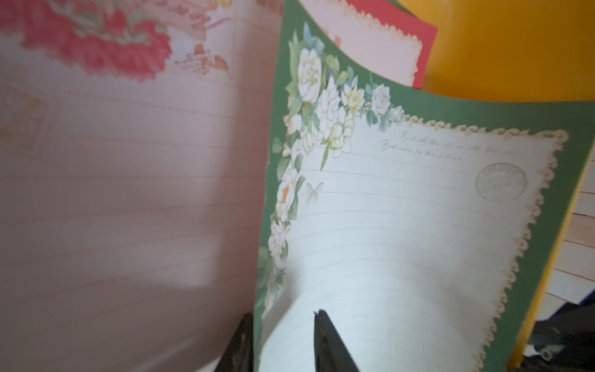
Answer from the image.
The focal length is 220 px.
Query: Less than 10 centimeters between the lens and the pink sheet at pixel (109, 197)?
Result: yes
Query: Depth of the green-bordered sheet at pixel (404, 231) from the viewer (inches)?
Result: 5.1 inches
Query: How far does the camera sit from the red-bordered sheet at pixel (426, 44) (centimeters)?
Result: 11.8 centimeters
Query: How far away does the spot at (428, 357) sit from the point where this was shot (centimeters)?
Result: 13.0 centimeters
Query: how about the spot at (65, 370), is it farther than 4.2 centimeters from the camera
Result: yes
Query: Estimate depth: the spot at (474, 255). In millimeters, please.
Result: 121 millimeters
